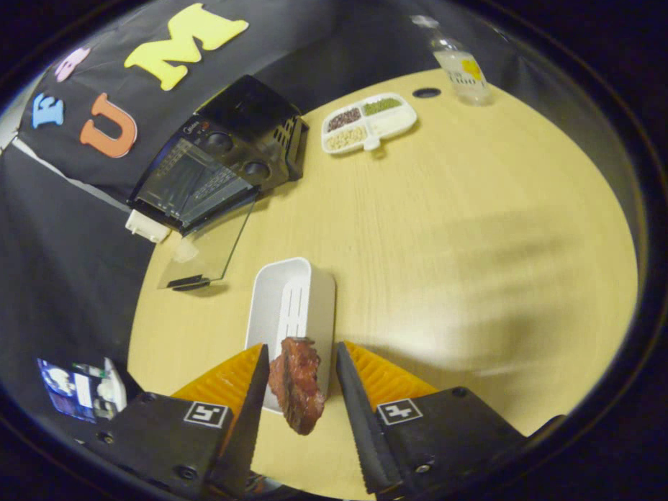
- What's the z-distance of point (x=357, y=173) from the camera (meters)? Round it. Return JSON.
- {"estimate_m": 0.29}
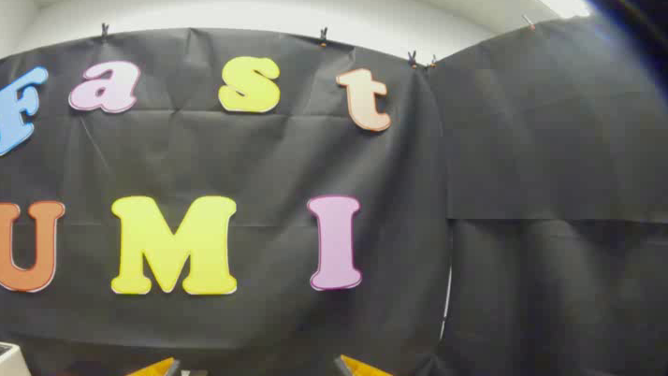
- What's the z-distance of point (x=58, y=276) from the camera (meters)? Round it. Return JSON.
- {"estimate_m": 0.53}
